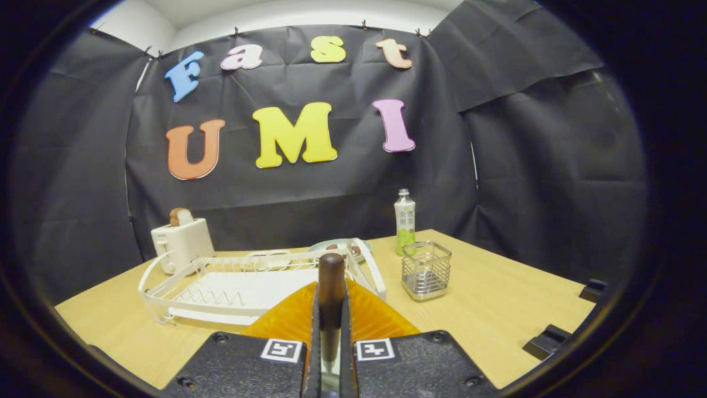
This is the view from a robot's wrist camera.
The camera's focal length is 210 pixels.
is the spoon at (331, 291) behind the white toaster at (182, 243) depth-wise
No.
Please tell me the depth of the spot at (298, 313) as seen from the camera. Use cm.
Roughly 9.7 cm from the viewpoint.
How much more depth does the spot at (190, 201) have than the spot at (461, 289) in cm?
37.6 cm behind.
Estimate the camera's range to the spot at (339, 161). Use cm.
87.1 cm or so.
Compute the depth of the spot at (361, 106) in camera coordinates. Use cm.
Depth: 89.7 cm.
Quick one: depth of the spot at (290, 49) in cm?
About 79.9 cm from the camera.
